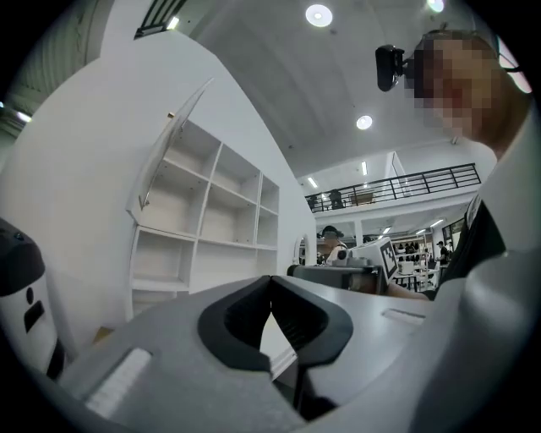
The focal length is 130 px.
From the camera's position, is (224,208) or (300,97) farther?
(300,97)

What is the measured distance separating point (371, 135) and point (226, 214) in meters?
6.28

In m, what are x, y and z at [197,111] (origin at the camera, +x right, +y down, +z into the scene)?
(-0.646, -0.924, 0.856)

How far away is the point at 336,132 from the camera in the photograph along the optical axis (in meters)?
4.47

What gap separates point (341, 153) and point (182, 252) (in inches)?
243.61

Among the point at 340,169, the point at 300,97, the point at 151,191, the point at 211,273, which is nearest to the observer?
the point at 151,191

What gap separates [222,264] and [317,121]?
5764mm

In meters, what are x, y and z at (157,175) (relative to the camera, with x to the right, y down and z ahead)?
(-0.656, -0.231, 0.585)

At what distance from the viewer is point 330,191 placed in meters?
5.12

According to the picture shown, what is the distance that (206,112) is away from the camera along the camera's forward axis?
937 millimetres

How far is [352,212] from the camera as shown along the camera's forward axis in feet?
13.24

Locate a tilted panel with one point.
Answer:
(154, 163)

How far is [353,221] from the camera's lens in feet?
13.01

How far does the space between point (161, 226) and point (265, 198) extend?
37.35 inches

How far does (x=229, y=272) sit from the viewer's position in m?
0.95

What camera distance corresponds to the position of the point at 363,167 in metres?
4.82

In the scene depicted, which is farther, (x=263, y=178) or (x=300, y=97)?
(x=300, y=97)

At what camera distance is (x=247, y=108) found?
1.47m
